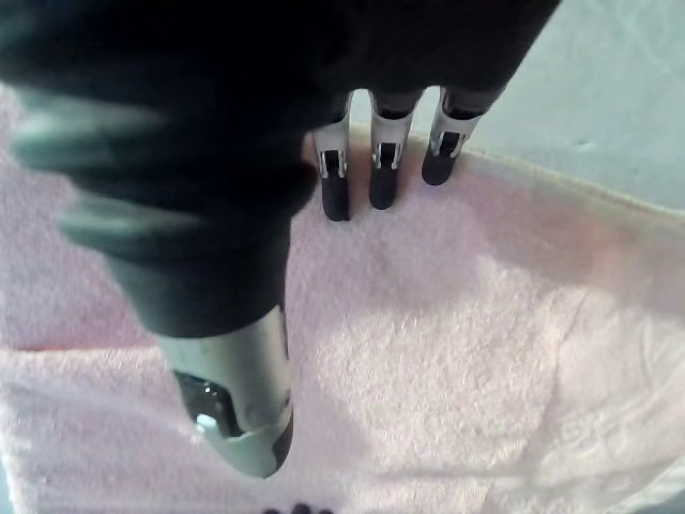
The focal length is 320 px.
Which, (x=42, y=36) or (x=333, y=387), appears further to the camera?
(x=333, y=387)

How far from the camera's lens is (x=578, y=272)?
7.58 inches

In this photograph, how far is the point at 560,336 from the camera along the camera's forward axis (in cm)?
19.2

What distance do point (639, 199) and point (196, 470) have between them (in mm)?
297

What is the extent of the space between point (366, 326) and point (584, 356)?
0.134m

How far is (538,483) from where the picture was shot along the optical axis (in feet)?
0.671

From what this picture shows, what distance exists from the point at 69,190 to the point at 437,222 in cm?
18.1

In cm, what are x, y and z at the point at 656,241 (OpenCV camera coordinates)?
(18.8, -1.6, 18.4)

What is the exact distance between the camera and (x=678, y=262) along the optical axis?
18.4cm

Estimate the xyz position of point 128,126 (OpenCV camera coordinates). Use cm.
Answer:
(-2.6, -1.8, 4.2)

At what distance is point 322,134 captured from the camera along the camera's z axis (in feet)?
0.412

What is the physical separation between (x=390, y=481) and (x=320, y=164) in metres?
0.196

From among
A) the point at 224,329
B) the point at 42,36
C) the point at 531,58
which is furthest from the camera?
the point at 531,58

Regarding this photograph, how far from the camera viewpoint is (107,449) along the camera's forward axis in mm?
177

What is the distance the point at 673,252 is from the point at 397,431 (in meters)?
0.193

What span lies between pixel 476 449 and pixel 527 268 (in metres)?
0.115

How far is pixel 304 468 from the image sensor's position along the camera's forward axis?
0.652ft

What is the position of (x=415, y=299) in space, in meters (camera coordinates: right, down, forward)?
(0.048, 0.018, 0.187)

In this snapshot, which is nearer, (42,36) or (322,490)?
(42,36)

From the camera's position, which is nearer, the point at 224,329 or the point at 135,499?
the point at 224,329

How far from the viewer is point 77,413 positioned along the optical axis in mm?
169

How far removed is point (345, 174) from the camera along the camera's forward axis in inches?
5.74

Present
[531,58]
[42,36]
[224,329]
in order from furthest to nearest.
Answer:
[531,58] > [224,329] > [42,36]
